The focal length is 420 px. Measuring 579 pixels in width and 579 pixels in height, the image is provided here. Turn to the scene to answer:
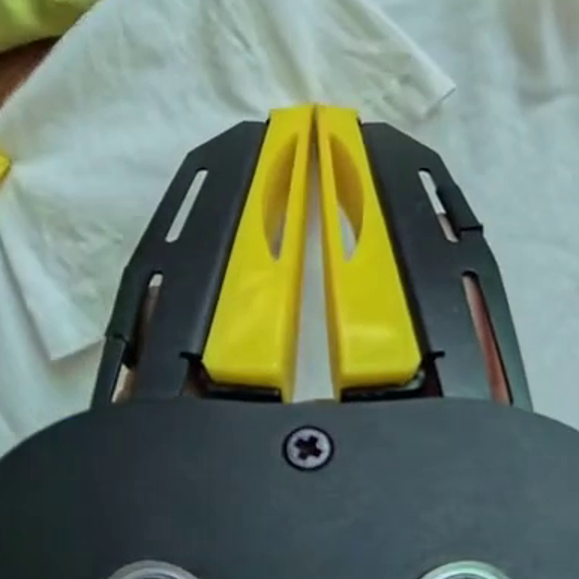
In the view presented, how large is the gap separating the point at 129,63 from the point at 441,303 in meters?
0.175

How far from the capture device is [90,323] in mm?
190

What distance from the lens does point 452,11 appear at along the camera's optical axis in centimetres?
15.8

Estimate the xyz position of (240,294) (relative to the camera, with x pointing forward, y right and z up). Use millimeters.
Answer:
(76, -9, -1)

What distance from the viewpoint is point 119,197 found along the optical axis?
0.181m

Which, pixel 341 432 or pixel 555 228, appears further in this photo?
pixel 555 228

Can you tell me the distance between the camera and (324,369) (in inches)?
7.23

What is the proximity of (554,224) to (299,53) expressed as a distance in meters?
0.142

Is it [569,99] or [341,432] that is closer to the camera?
[341,432]

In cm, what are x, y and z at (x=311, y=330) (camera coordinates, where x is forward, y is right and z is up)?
(18.4, 0.9, -1.8)

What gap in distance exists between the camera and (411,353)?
6.9cm

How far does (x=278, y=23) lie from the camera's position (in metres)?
0.159

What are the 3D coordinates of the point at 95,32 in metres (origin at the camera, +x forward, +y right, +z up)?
(0.160, -0.096, 0.114)

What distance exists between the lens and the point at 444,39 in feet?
0.530

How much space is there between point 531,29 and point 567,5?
0.078ft

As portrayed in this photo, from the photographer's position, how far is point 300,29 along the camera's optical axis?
160mm

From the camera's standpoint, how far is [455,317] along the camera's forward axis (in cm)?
7.1

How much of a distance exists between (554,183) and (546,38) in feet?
0.233

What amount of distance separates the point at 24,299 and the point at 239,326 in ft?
0.562

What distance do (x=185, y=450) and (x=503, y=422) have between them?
43 millimetres
